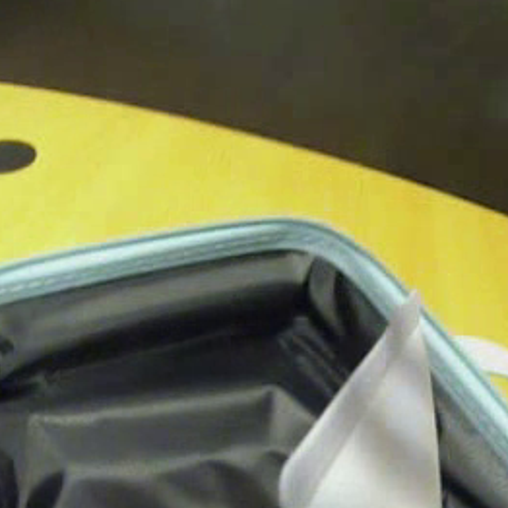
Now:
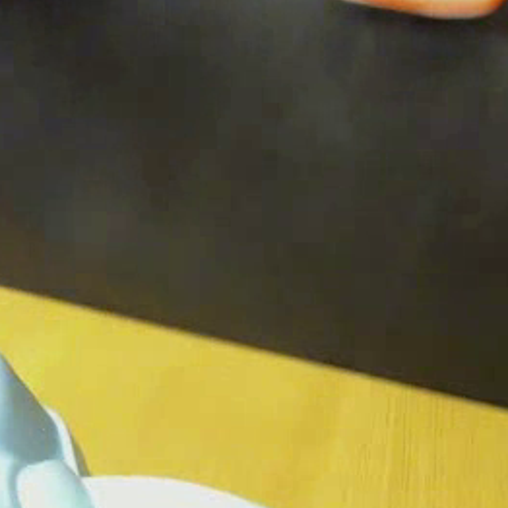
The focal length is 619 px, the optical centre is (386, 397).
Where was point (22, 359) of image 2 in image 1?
[130, 149]
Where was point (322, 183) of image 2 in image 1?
[458, 23]
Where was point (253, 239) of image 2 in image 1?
[380, 61]
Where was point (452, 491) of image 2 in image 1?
out of view
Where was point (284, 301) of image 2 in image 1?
[391, 119]
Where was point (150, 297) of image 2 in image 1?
[257, 106]
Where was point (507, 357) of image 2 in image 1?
out of view
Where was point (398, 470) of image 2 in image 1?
[490, 268]
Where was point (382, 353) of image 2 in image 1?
[466, 176]
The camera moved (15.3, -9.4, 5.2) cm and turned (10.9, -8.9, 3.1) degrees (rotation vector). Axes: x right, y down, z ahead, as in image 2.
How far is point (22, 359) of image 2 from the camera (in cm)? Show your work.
In image 1: (130, 149)
Lens distortion: too large to triangulate
Depth ≈ 44.2 cm
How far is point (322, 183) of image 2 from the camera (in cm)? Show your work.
In image 1: (458, 23)
Lens distortion: too large to triangulate
Depth ≈ 40.3 cm
